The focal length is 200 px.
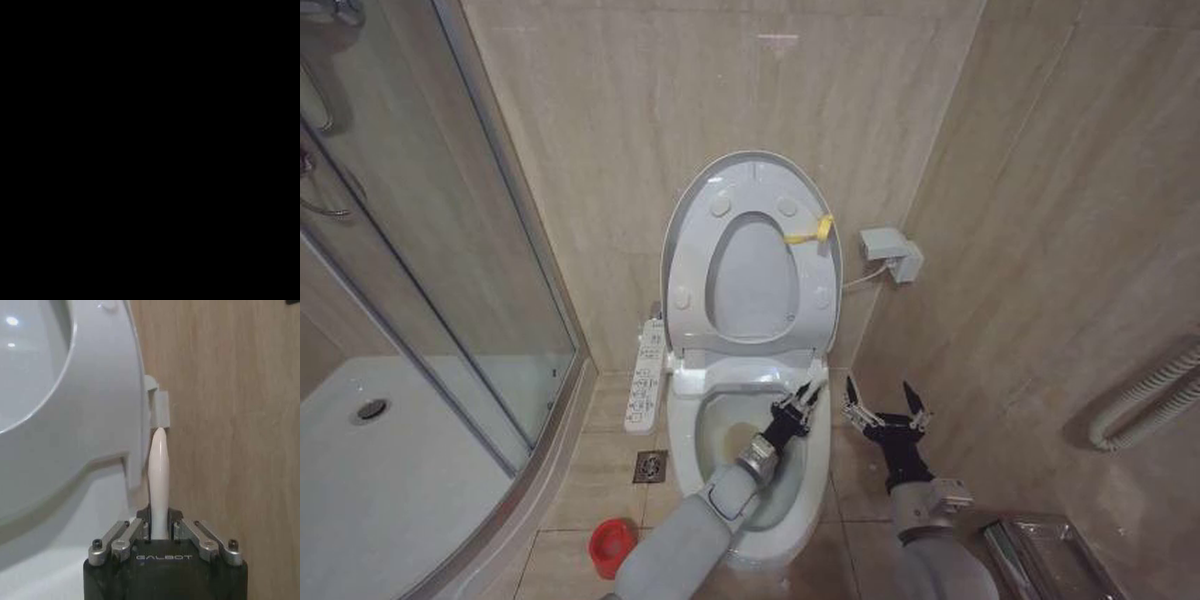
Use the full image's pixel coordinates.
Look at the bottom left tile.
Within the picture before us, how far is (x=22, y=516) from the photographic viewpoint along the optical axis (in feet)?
0.692

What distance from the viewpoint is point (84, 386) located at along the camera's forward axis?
229 millimetres

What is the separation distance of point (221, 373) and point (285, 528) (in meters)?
0.308

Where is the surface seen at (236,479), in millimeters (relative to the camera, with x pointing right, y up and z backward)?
(216, -56, -505)

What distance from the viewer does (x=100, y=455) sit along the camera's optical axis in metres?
0.251

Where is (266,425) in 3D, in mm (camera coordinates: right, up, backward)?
(256, 40, -448)

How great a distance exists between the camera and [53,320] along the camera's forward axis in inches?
10.99

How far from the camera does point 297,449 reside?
16.83 inches

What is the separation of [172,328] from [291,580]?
57.8cm

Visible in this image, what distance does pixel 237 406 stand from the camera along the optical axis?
480mm

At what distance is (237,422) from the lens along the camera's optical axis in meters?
0.483

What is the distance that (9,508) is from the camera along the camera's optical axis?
20.0cm

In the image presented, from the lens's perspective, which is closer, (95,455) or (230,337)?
(95,455)

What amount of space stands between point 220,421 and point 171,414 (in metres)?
0.170

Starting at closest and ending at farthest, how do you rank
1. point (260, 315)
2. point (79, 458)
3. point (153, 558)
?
point (153, 558) → point (79, 458) → point (260, 315)

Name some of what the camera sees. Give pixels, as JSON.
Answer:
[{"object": "toilet brush", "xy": [158, 481]}]

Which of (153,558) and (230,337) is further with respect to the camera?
(230,337)

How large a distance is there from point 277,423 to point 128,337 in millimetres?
355
